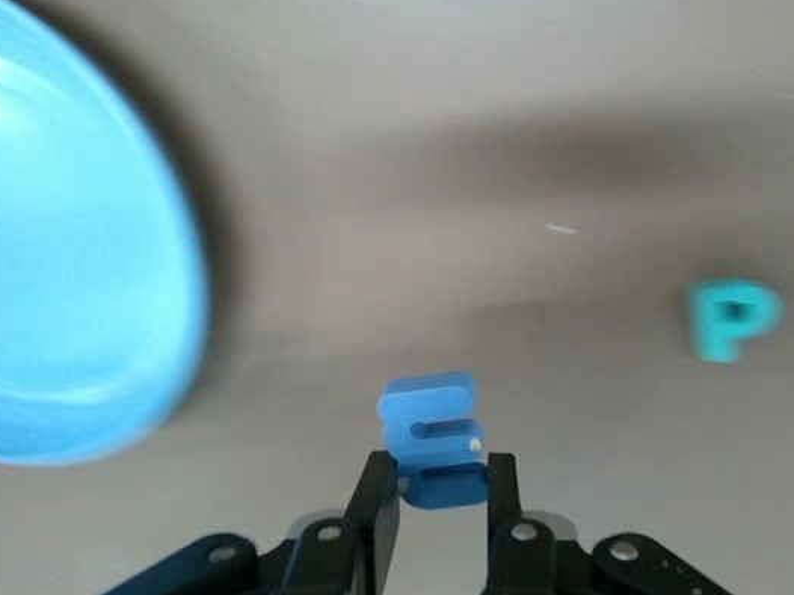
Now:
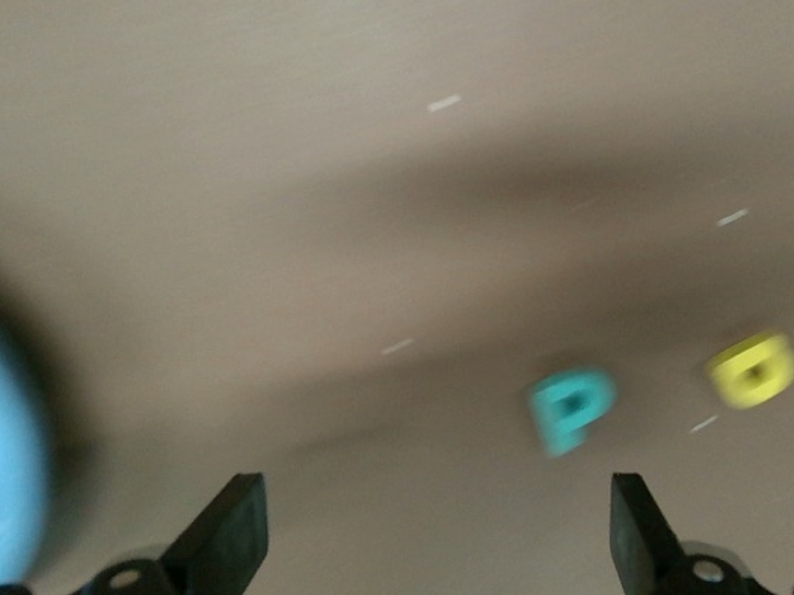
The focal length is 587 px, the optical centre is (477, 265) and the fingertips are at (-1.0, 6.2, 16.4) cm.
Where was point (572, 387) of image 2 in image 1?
[734, 294]
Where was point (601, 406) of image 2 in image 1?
[763, 317]
